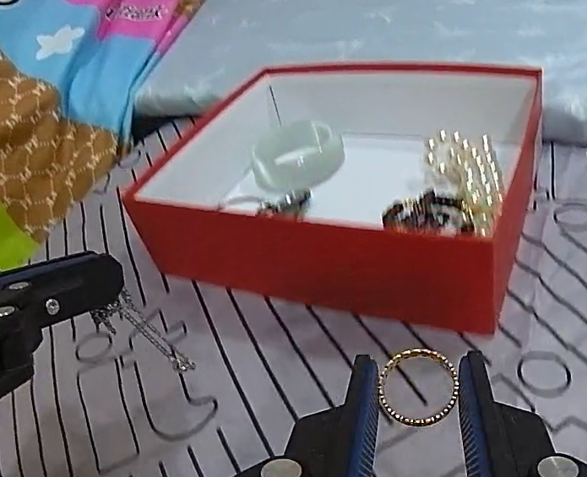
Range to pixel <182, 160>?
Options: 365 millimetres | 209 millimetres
365 millimetres
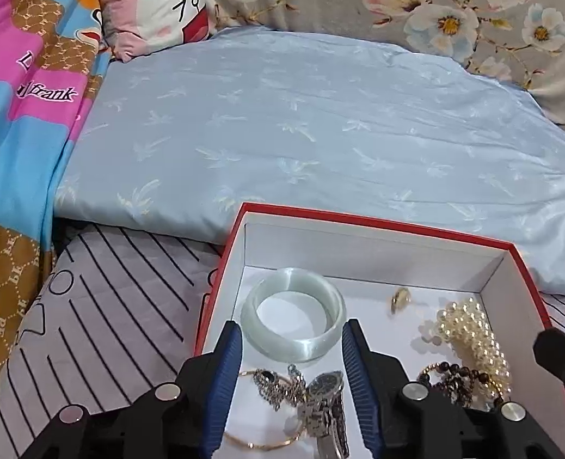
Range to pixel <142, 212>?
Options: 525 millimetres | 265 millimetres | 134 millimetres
265 millimetres
